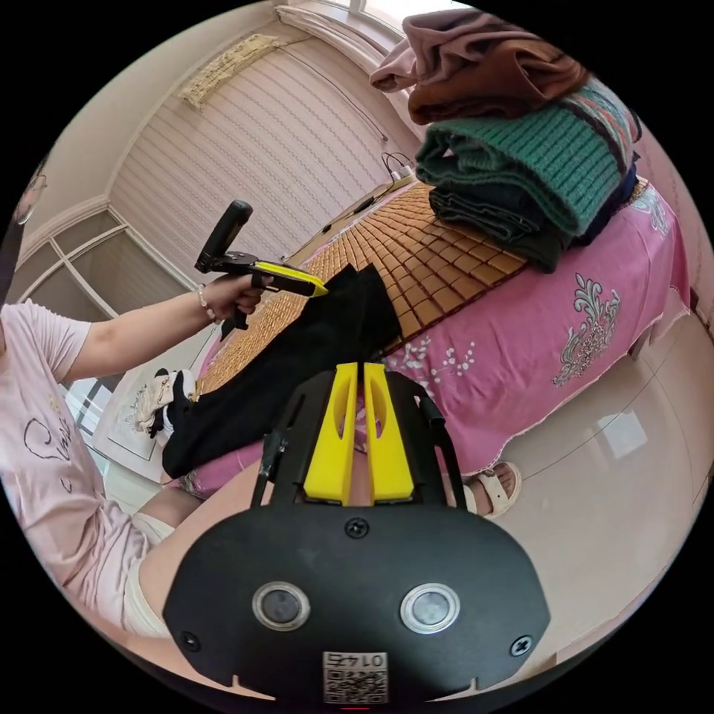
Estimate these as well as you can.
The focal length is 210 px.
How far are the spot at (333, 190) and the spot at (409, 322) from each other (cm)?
188.2
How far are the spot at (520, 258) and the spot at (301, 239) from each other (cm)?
198.9
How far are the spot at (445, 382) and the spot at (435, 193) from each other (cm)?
26.8
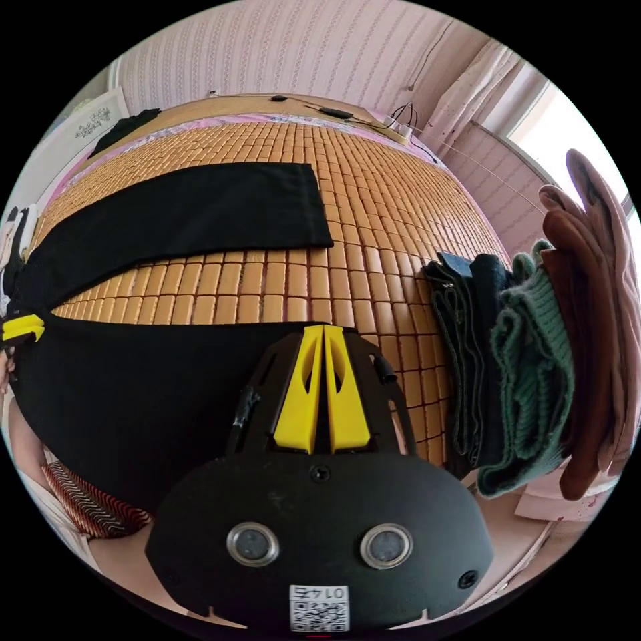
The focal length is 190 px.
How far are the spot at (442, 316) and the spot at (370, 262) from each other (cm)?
11.0
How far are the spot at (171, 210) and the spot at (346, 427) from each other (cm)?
32.1
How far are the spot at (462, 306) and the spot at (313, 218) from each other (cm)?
20.7
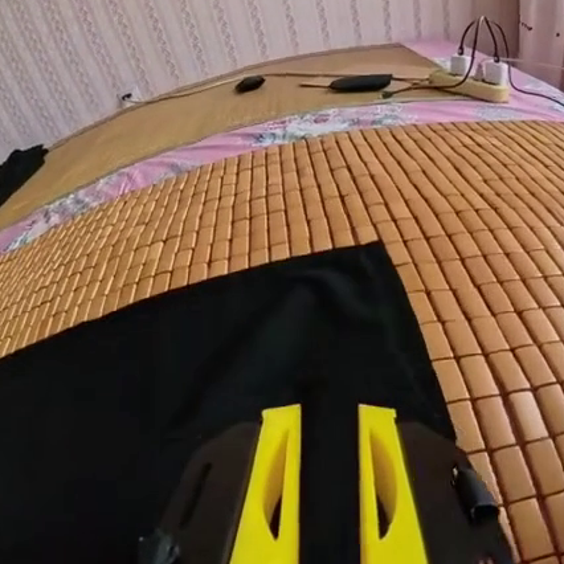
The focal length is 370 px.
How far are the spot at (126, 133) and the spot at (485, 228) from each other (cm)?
113.8
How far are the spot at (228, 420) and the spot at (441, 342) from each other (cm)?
17.6
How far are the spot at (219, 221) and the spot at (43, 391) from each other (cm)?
29.7
